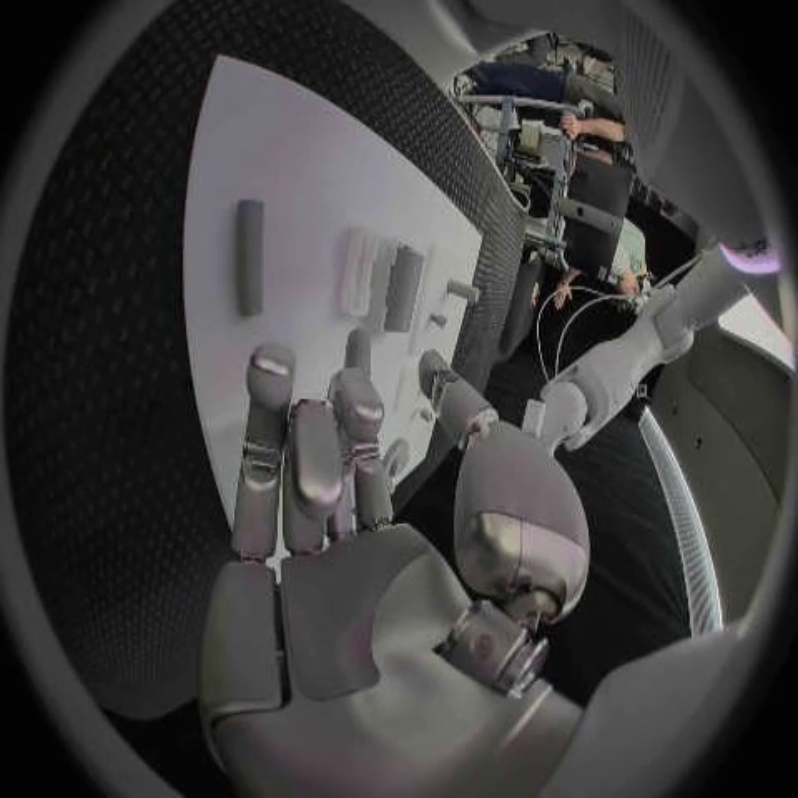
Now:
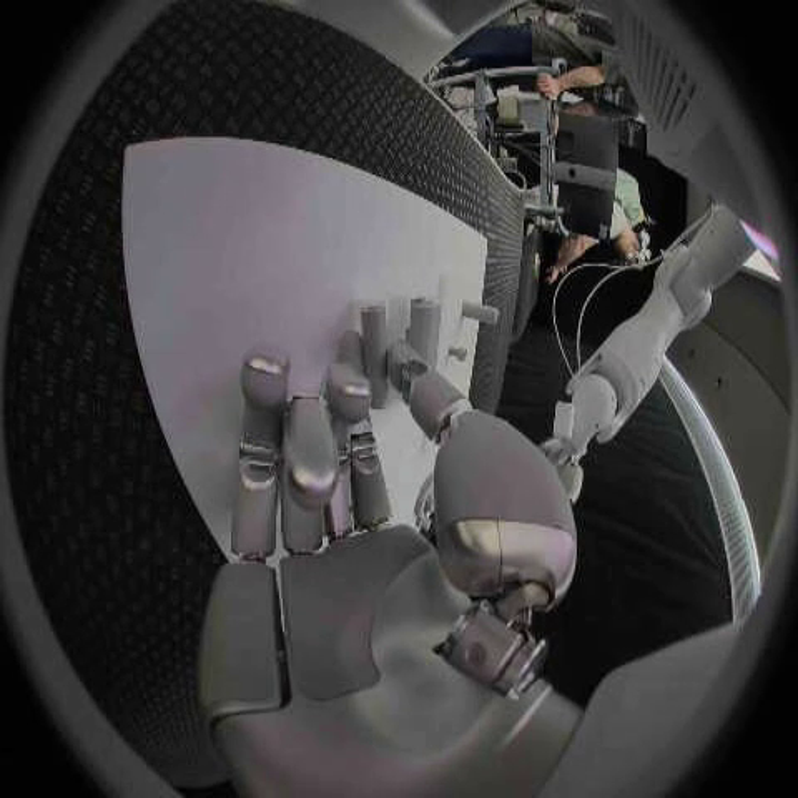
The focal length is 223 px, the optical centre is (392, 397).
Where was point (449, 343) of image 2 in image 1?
[432, 309]
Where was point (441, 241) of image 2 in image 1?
[435, 216]
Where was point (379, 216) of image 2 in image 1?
[384, 173]
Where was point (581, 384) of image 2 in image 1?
[555, 390]
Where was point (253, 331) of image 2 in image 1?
[272, 215]
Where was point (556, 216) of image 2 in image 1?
[559, 250]
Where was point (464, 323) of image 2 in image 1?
[449, 297]
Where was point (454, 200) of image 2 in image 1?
[454, 190]
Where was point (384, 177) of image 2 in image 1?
[393, 144]
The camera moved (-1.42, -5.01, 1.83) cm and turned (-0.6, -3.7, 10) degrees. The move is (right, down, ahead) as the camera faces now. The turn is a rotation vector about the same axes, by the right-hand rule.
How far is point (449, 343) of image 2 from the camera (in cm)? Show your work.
Match in image 1: (432, 309)
Lens distortion: too large to triangulate
Depth: about 25.3 cm
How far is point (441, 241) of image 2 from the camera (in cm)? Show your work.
Match in image 1: (435, 216)
Lens distortion: too large to triangulate
Depth: about 19.2 cm
